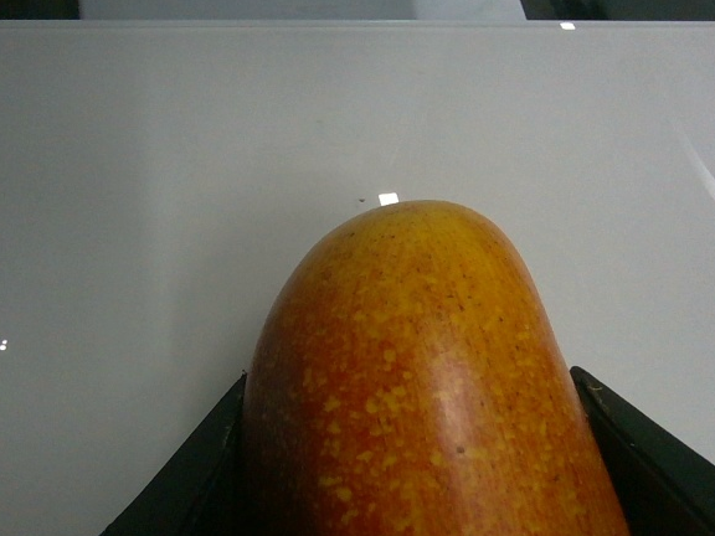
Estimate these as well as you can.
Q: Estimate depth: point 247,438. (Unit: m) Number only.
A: 0.075
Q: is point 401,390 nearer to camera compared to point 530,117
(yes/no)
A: yes
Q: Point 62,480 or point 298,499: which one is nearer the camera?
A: point 298,499
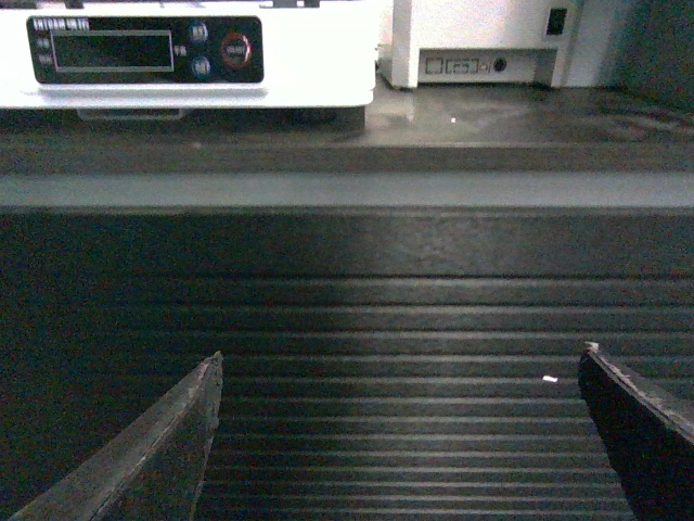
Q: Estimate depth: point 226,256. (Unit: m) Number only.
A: 0.286
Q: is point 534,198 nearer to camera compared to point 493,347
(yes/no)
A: yes
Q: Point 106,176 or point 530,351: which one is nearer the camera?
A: point 106,176
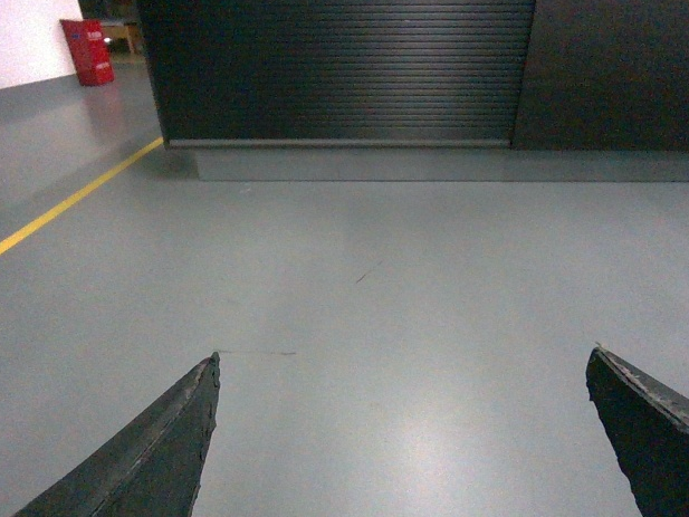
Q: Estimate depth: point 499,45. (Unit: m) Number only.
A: 1.556
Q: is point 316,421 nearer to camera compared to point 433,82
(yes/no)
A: yes
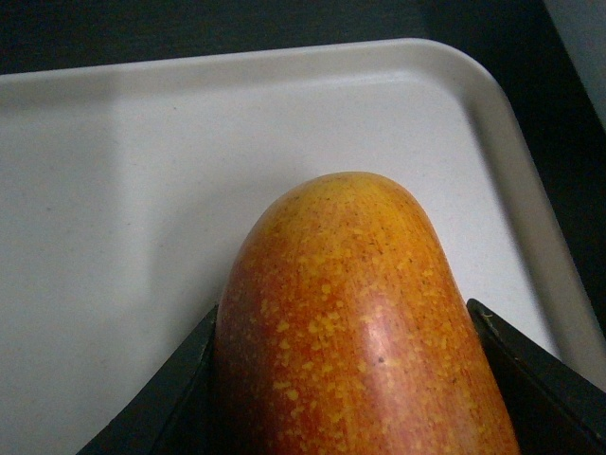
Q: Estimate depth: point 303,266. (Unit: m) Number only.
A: 0.069
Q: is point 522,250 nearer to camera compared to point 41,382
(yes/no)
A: no
